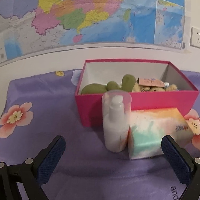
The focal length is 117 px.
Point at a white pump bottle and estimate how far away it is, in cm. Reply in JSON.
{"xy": [115, 121], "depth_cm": 17.5}
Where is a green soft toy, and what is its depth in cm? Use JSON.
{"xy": [108, 86], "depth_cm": 24.0}
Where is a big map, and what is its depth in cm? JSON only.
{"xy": [84, 7], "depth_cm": 28.2}
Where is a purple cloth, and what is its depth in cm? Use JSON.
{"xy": [37, 102], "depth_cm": 34.8}
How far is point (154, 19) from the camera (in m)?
0.32
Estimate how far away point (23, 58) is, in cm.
35.3
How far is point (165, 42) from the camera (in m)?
0.38
